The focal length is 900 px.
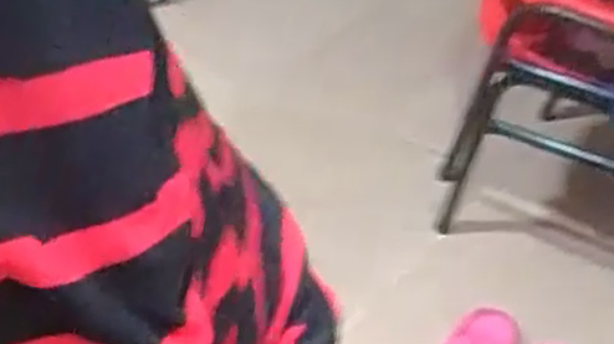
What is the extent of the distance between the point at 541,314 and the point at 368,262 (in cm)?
28.0

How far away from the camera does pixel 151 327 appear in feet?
0.62

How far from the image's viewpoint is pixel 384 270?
4.824 feet

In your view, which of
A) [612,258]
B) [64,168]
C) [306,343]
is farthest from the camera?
[612,258]

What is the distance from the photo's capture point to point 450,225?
1389mm

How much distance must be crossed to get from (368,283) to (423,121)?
310mm

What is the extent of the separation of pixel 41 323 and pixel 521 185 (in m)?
1.36

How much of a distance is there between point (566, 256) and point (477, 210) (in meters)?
0.15

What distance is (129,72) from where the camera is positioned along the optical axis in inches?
7.34

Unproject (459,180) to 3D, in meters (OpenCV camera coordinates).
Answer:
(0.217, 0.012, 1.311)

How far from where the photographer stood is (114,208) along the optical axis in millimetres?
188

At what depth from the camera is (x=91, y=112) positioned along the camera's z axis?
0.590 ft

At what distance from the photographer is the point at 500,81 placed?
1198 millimetres

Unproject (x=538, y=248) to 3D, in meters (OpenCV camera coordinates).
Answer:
(0.348, 0.116, 1.388)

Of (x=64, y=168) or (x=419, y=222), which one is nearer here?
(x=64, y=168)

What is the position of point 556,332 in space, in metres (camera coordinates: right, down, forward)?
(0.365, 0.235, 1.358)

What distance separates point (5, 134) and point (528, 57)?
3.534 ft

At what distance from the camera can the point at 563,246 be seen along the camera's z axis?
4.530 ft

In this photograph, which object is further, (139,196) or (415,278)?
(415,278)

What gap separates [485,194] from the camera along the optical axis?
144.6 centimetres

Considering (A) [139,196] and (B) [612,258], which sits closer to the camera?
(A) [139,196]

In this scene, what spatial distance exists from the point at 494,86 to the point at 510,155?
0.850 feet

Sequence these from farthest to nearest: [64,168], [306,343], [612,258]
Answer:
[612,258] > [306,343] > [64,168]
